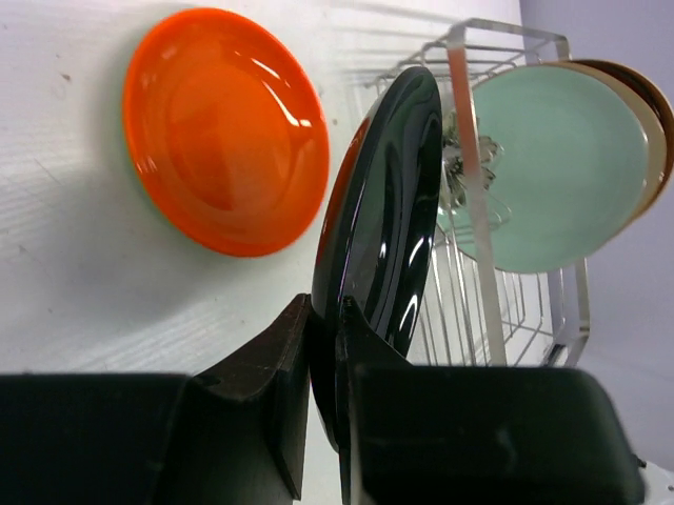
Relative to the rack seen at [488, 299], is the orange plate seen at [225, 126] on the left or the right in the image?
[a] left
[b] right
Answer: a
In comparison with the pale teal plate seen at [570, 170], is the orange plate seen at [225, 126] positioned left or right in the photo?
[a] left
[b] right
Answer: a
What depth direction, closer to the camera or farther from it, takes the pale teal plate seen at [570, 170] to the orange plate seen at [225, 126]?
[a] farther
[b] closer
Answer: b
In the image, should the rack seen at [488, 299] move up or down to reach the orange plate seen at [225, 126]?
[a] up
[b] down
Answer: a
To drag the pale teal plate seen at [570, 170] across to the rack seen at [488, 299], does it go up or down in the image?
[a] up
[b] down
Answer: b
